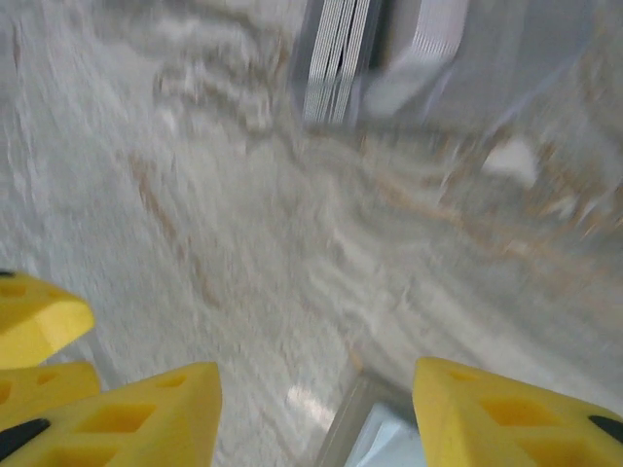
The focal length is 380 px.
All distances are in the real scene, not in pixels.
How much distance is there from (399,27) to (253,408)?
0.18 meters

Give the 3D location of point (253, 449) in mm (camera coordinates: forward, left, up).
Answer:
(193, 30, -110)

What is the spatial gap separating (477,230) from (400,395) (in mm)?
80

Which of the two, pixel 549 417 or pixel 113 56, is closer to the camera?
pixel 549 417

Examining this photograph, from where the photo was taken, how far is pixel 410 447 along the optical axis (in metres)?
0.16

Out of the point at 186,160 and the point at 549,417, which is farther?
the point at 186,160

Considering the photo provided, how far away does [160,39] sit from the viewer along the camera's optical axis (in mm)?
258

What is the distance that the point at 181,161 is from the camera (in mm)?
236

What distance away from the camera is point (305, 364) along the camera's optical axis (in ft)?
0.61

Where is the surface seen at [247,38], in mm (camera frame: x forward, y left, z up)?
(226, 39, 117)

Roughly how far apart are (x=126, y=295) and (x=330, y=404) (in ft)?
0.49

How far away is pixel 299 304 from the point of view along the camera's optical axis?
192 millimetres

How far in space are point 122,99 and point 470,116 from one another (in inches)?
9.11

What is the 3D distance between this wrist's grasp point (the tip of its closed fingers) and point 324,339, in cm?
9.3

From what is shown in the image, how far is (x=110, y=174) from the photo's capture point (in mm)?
262

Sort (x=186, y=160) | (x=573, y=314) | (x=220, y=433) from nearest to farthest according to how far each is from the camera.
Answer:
1. (x=573, y=314)
2. (x=220, y=433)
3. (x=186, y=160)

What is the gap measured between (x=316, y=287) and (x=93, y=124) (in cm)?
21.3

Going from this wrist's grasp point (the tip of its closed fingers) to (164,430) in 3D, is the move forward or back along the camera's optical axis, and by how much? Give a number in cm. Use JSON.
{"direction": "back", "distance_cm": 3.0}

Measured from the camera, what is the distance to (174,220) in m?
0.23

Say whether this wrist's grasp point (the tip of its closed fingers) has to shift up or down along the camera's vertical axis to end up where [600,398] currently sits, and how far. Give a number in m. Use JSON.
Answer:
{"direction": "down", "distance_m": 0.025}

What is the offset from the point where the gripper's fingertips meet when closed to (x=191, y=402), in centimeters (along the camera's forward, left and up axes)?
(-1.8, 2.5, 0.2)

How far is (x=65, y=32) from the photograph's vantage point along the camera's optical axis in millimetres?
305

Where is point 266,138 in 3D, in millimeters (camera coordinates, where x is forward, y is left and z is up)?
(212, 26, 53)

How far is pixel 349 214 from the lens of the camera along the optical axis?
18.7 centimetres

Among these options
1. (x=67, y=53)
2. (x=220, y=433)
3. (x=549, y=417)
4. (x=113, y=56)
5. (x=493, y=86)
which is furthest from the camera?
(x=67, y=53)

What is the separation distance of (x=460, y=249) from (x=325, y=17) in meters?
0.11

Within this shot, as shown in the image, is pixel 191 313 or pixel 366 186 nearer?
pixel 366 186
